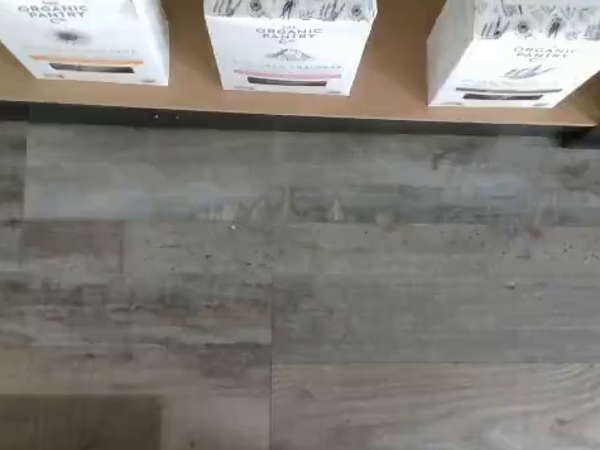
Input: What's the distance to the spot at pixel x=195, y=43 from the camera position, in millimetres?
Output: 730 millimetres
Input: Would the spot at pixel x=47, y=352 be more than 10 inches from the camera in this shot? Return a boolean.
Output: True
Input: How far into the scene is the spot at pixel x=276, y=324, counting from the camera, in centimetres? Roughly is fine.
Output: 77 centimetres
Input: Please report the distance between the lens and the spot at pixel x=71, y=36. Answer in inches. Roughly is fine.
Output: 24 inches
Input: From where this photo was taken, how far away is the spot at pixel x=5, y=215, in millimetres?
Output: 774 millimetres
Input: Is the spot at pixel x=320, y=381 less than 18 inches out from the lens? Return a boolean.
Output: False
